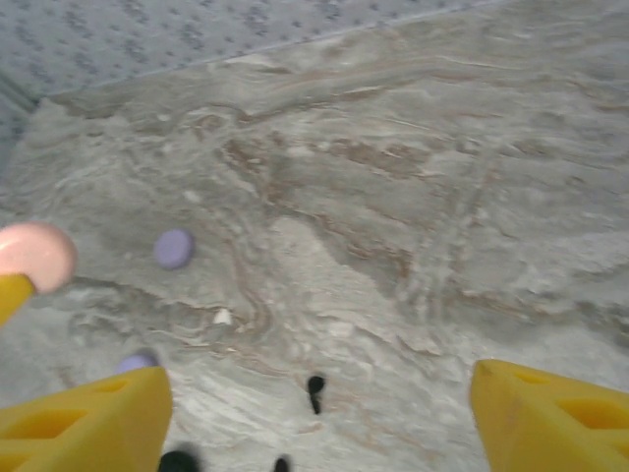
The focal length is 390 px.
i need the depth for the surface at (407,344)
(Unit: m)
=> 0.346 m
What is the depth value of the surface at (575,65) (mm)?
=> 408 mm
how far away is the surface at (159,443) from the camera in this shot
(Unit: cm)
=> 9.0 cm
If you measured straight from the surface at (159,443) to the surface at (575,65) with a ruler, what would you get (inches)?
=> 19.8 in
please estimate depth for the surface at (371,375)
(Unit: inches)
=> 13.6 in
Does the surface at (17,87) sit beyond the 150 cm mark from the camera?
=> no
